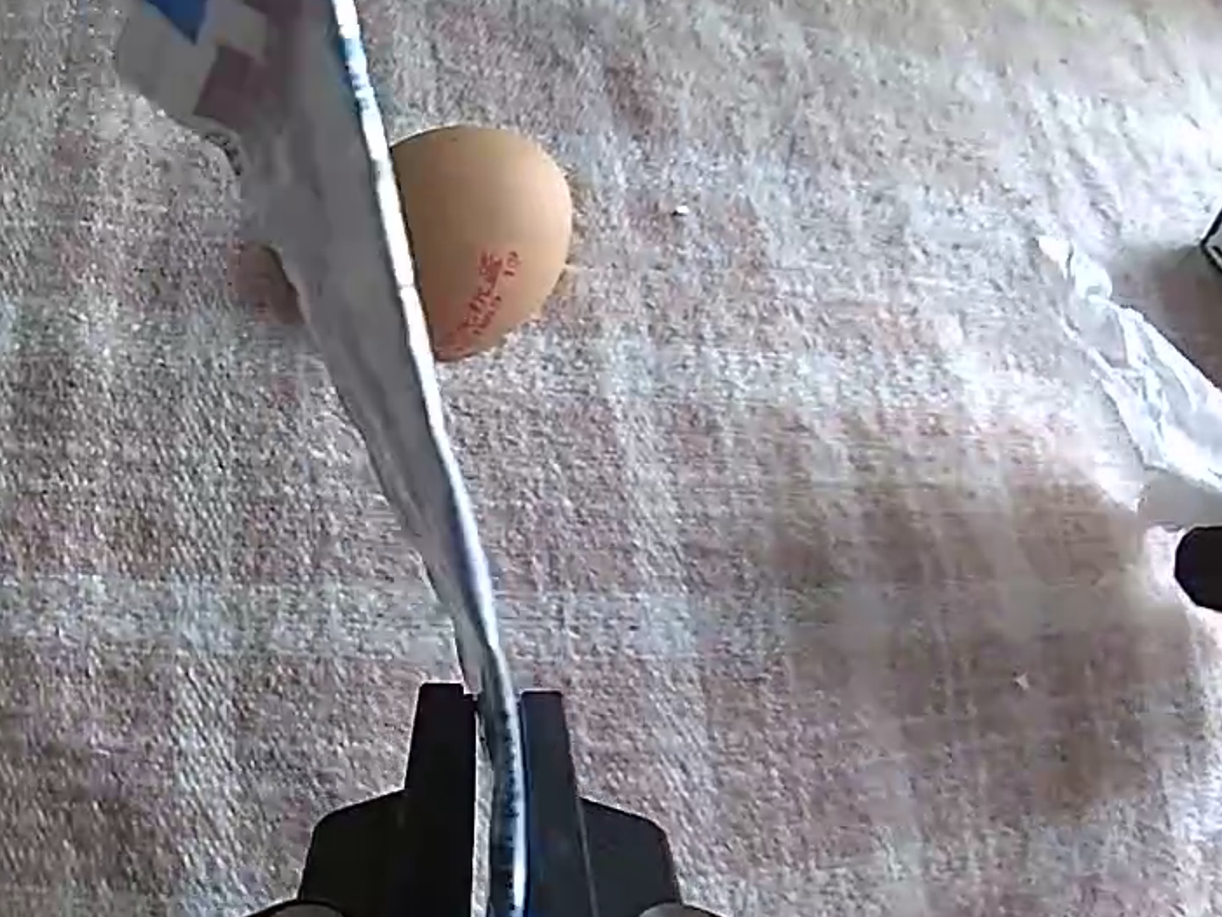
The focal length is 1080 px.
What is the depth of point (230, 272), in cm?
18.7
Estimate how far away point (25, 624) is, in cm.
15.5
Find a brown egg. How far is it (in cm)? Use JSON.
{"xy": [482, 194], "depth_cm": 17.6}
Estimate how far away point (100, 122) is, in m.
0.192
